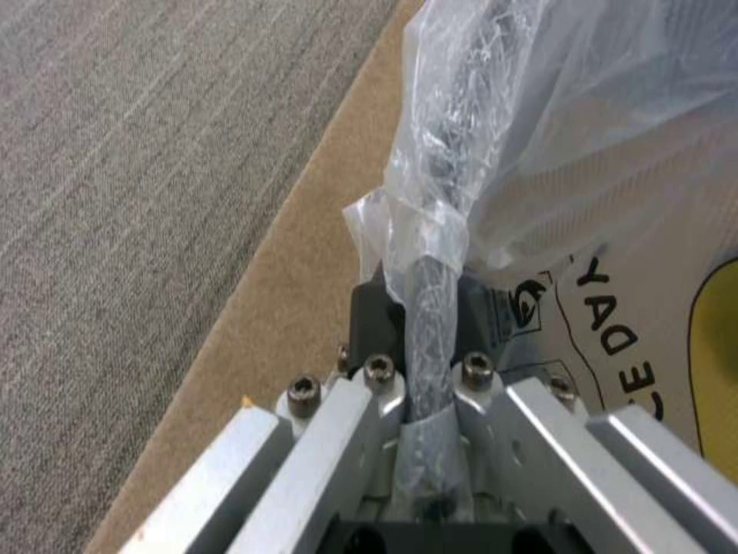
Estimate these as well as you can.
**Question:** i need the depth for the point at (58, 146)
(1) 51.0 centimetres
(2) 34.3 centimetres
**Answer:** (1)

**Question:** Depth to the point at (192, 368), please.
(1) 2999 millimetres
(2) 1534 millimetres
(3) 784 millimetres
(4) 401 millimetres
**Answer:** (4)

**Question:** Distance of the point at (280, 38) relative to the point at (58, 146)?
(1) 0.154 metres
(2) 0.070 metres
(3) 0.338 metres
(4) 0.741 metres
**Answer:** (3)

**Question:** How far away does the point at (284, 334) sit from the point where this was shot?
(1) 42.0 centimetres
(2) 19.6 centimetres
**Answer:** (1)

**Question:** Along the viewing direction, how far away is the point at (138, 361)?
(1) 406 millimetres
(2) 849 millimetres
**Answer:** (1)

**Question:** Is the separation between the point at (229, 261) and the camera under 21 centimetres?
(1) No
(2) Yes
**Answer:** (1)

